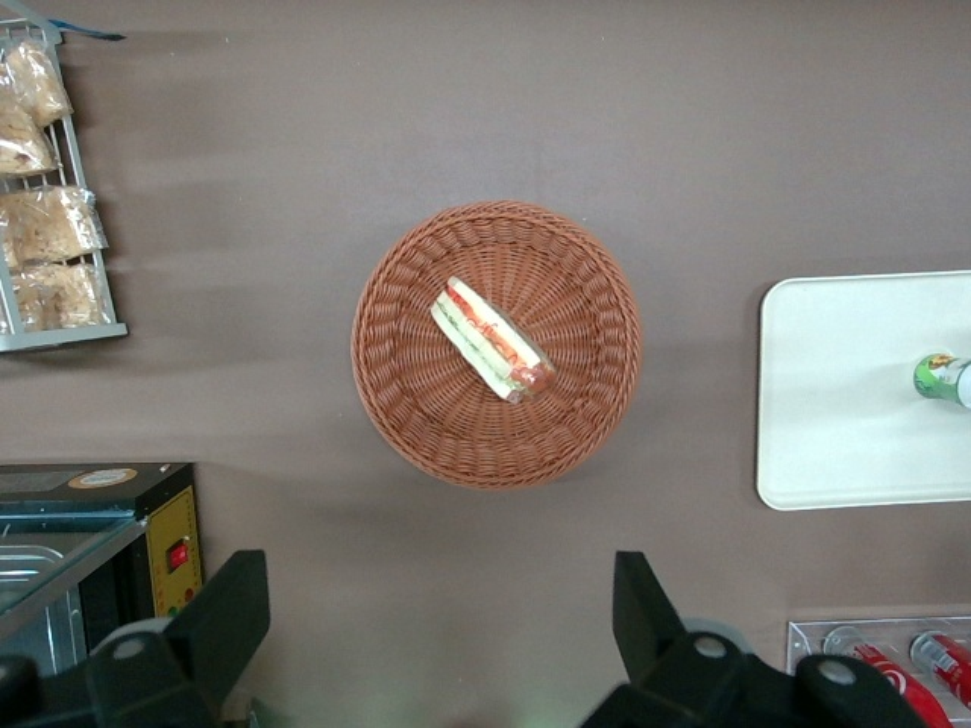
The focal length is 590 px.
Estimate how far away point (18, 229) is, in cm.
53.9
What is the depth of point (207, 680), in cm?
11.0
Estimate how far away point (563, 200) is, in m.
0.602
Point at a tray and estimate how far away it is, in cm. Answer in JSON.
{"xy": [850, 396], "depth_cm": 63.7}
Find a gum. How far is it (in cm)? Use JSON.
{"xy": [942, 378], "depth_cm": 59.0}
